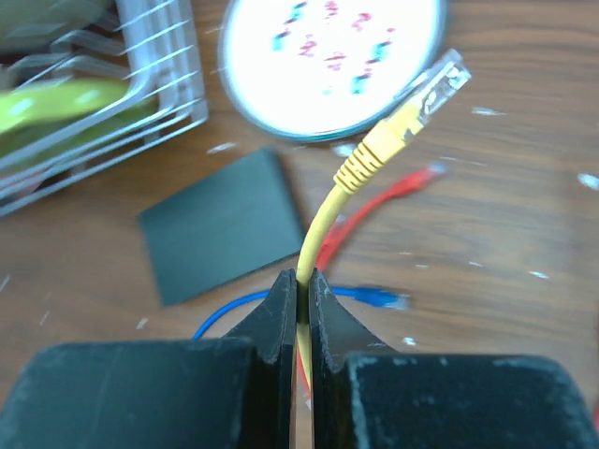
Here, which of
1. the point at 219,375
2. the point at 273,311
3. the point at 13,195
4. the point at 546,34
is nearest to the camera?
the point at 219,375

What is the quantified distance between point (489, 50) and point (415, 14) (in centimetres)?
6.7

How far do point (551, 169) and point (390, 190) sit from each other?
0.119 metres

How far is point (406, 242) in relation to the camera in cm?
30.5

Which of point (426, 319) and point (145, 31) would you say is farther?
point (145, 31)

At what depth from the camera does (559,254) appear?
0.268 meters

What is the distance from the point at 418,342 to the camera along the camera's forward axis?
29.6 cm

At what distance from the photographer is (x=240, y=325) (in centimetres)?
8.8

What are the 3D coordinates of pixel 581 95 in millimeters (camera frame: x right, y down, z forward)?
(204, -100, 270)

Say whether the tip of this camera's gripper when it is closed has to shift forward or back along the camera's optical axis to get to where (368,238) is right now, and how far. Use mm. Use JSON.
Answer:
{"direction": "forward", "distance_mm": 166}

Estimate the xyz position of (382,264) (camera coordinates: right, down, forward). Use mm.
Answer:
(63, 29, 311)

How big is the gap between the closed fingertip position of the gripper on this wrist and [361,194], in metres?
0.184

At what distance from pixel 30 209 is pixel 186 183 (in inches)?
9.48

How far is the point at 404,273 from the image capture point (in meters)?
0.304

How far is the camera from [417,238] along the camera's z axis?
0.302 m

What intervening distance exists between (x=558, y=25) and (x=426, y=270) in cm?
21.2

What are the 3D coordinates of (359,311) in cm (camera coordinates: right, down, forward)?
(4.5, 7.0, 31.4)

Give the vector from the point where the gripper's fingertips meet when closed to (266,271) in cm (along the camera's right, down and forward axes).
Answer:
(-3.7, 2.1, 19.6)

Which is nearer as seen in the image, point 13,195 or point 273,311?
point 273,311

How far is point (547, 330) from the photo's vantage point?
267mm

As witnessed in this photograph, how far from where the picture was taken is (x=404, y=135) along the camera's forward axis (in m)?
0.092

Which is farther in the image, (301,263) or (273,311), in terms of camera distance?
(301,263)

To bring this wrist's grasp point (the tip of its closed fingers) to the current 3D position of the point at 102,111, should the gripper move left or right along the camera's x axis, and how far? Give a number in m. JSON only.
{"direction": "left", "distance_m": 0.153}

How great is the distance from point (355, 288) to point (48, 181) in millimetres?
395

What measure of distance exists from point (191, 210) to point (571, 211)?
31.5 centimetres

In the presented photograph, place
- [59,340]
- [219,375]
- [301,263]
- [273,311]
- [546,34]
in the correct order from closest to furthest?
1. [219,375]
2. [273,311]
3. [301,263]
4. [546,34]
5. [59,340]

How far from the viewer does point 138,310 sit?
39.4 cm
